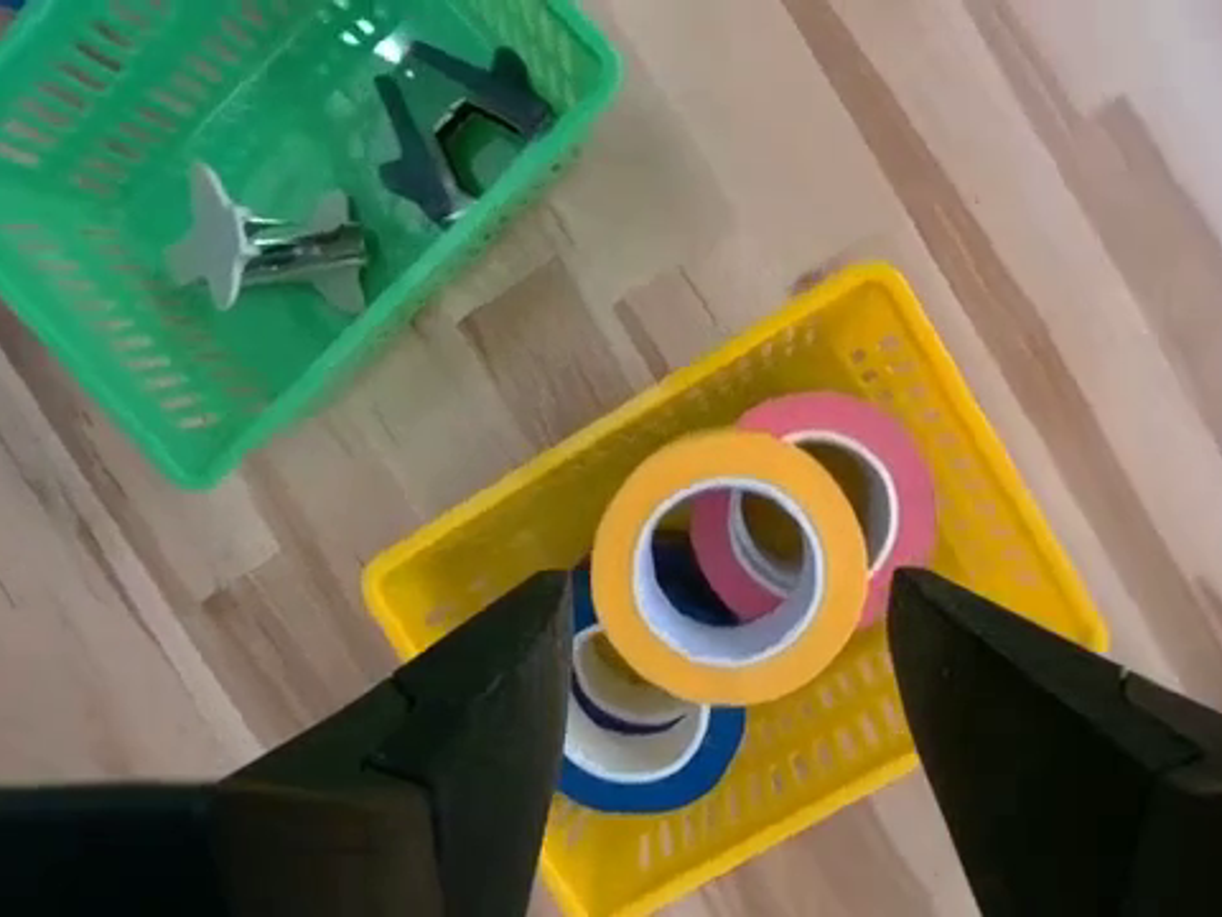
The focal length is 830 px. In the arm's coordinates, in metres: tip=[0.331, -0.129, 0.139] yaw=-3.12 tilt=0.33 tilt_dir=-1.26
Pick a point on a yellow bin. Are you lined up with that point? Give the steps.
Yellow bin: pixel (994, 546)
Spot straight below the gripper: (745, 516)
Gap right in the picture ≈ 0.066 m
Gap up in the picture ≈ -0.008 m
Picture right, in the arm's axes = (cos(yaw), sin(yaw)) = (cos(-3.12), sin(-3.12)) = (-1.000, -0.022)
Picture up, in the arm's axes = (-sin(yaw), cos(yaw)) = (0.022, -1.000)
Move = gap right × picture right + gap up × picture up = 0.066 × (-1.000, -0.022) + (-0.008) × (0.022, -1.000) = (-0.066, 0.007) m
New position = tip + move = (0.331, -0.129) + (-0.066, 0.007) = (0.265, -0.122) m
Length of the move = √((-0.066)² + 0.007²) = 0.066 m
Lined up (within 0.02 m)? 0.066 ≥ 0.02, so no
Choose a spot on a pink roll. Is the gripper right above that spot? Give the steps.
Pink roll: pixel (879, 485)
Spot straight below the gripper: (745, 516)
Gap right in the picture ≈ 0.032 m
Gap up in the picture ≈ 0.008 m
Picture right, in the arm's axes = (cos(yaw), sin(yaw)) = (cos(-3.12), sin(-3.12)) = (-1.000, -0.022)
Picture up, in the arm's axes = (-sin(yaw), cos(yaw)) = (0.022, -1.000)
Move = gap right × picture right + gap up × picture up = 0.032 × (-1.000, -0.022) + 0.008 × (0.022, -1.000) = (-0.032, -0.009) m
New position = tip + move = (0.331, -0.129) + (-0.032, -0.009) = (0.299, -0.138) m
Length of the move = √((-0.032)² + (-0.009)²) = 0.033 m
Lined up (within 0.02 m)? 0.033 ≥ 0.02, so no
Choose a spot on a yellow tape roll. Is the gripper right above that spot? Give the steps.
Yellow tape roll: pixel (726, 566)
Spot straight below the gripper: (745, 516)
Gap right in the picture ≈ -0.005 m
Gap up in the picture ≈ -0.012 m
Picture right, in the arm's axes = (cos(yaw), sin(yaw)) = (cos(-3.12), sin(-3.12)) = (-1.000, -0.022)
Picture up, in the arm's axes = (-sin(yaw), cos(yaw)) = (0.022, -1.000)
Move = gap right × picture right + gap up × picture up = -0.005 × (-1.000, -0.022) + (-0.012) × (0.022, -1.000) = (0.005, 0.012) m
New position = tip + move = (0.331, -0.129) + (0.005, 0.012) = (0.336, -0.117) m
Length of the move = √(0.005² + 0.012²) = 0.013 m
Lined up (within 0.02 m)? 0.013 < 0.02, so yes
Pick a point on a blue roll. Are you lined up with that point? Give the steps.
Blue roll: pixel (645, 727)
Spot straight below the gripper: (745, 516)
Gap right in the picture ≈ -0.028 m
Gap up in the picture ≈ -0.062 m
Picture right, in the arm's axes = (cos(yaw), sin(yaw)) = (cos(-3.12), sin(-3.12)) = (-1.000, -0.022)
Picture up, in the arm's axes = (-sin(yaw), cos(yaw)) = (0.022, -1.000)
Move = gap right × picture right + gap up × picture up = -0.028 × (-1.000, -0.022) + (-0.062) × (0.022, -1.000) = (0.027, 0.063) m
New position = tip + move = (0.331, -0.129) + (0.027, 0.063) = (0.358, -0.066) m
Length of the move = √(0.027² + 0.063²) = 0.069 m
Lined up (within 0.02 m)? 0.069 ≥ 0.02, so no
